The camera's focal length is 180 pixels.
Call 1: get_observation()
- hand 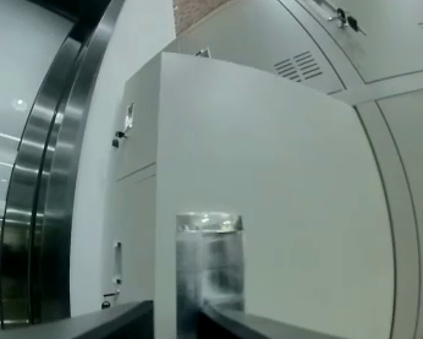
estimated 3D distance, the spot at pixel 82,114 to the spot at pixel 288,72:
57.0 cm.
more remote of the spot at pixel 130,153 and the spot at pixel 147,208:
The spot at pixel 130,153.
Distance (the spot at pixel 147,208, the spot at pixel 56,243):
25.4 cm.
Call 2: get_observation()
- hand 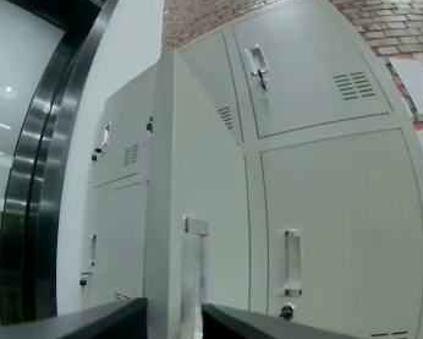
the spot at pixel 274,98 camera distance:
38.7 cm.
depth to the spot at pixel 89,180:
62.9 cm.
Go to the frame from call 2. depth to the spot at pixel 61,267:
43.8 cm.
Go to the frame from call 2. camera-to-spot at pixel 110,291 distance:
40.3 cm.
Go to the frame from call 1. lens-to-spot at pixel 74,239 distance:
37.7 cm.
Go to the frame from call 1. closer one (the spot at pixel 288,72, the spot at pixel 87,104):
The spot at pixel 288,72.
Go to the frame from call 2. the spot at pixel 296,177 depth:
31.5 cm.
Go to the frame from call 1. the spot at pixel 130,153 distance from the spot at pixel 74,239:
28.5 cm.
